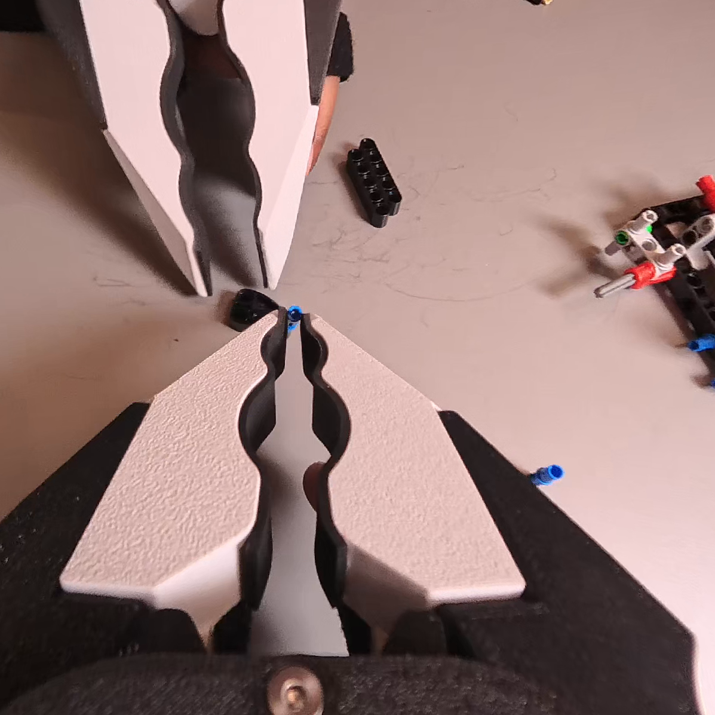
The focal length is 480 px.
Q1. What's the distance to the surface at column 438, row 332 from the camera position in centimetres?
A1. 20 centimeters.

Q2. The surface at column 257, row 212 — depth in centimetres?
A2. 16 centimeters.

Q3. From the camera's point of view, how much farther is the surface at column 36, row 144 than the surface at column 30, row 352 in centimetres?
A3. 4 centimeters.

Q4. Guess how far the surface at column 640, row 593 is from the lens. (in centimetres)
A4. 7 centimeters.

